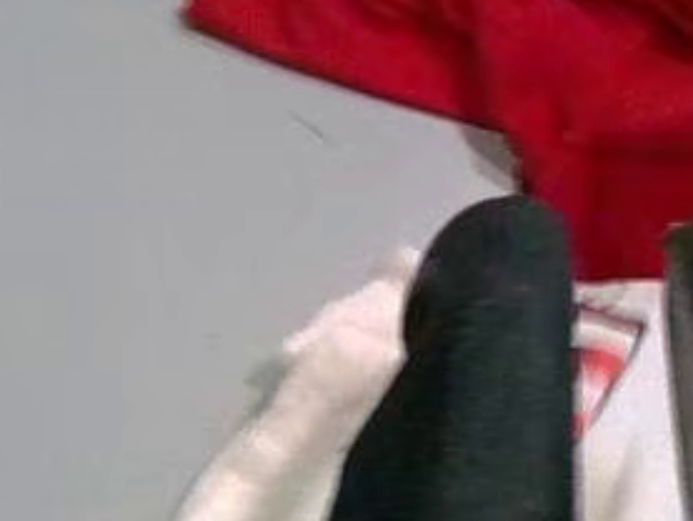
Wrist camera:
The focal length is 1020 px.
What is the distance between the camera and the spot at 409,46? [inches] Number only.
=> 20.1
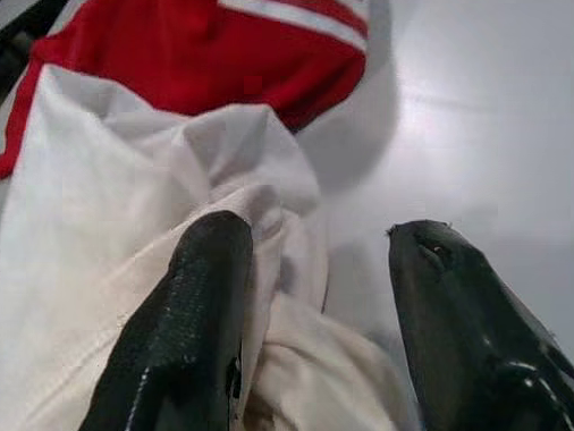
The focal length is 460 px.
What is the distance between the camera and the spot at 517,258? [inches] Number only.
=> 5.4
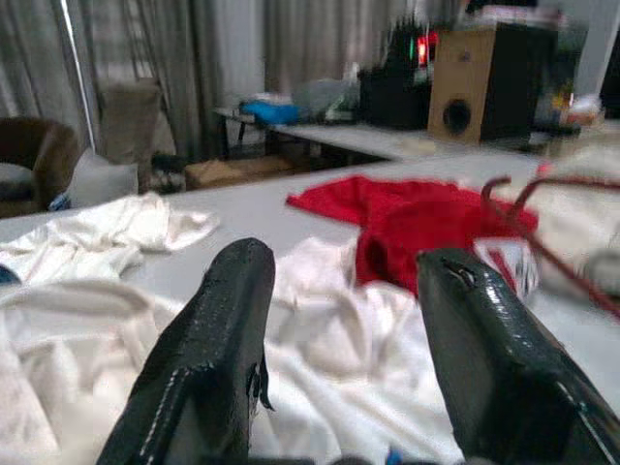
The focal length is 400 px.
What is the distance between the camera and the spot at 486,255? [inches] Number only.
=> 14.7
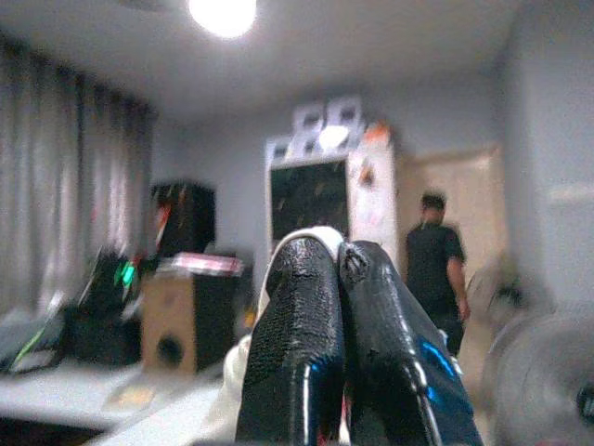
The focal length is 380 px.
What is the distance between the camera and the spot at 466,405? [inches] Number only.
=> 2.4
